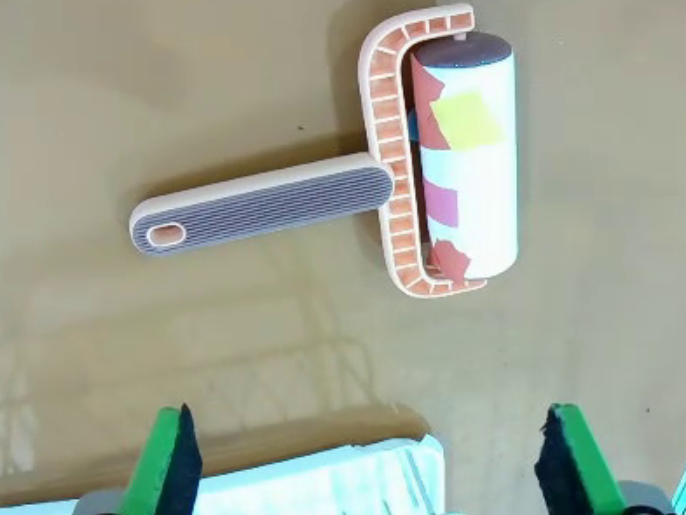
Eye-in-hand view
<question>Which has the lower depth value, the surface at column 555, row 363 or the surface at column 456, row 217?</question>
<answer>The surface at column 456, row 217 is nearer the lens.</answer>
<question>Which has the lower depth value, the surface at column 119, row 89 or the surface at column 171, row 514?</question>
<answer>The surface at column 171, row 514 is nearer the lens.</answer>
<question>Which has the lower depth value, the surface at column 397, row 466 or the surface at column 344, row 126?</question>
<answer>The surface at column 344, row 126 is nearer the lens.</answer>
